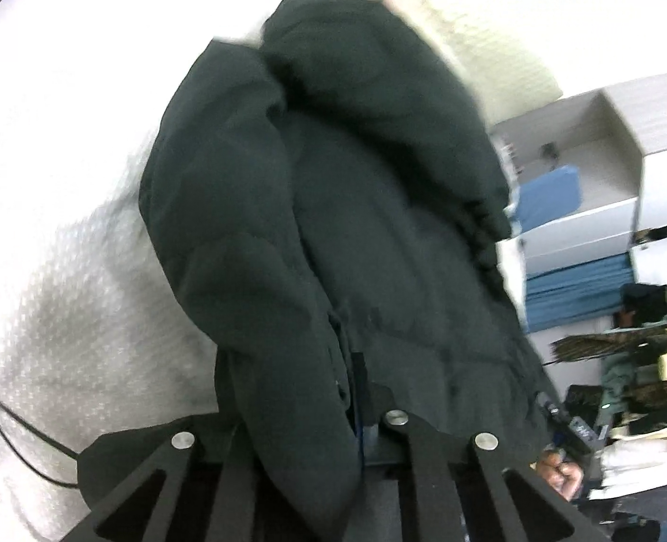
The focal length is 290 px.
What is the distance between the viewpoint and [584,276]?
4.834 ft

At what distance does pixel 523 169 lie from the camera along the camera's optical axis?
4.542ft

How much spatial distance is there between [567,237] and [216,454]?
1825 mm

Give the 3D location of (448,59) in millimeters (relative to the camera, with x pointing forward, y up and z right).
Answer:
(750, 736, 394)

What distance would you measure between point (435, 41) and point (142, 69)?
37.61 inches

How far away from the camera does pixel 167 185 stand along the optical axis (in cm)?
10.9

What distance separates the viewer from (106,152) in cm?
14.7

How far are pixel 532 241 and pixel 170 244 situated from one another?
69.21 inches

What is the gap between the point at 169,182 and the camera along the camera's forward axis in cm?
10.9

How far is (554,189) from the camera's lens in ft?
3.197

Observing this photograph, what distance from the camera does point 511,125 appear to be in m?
1.165

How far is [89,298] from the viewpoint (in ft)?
0.408

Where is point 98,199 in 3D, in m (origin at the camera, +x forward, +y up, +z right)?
(0.140, 0.049, -0.153)

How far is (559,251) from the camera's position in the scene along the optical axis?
55.56 inches

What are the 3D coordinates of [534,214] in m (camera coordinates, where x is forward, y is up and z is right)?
(1.153, 0.286, 0.976)

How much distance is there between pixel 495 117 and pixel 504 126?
0.104 metres
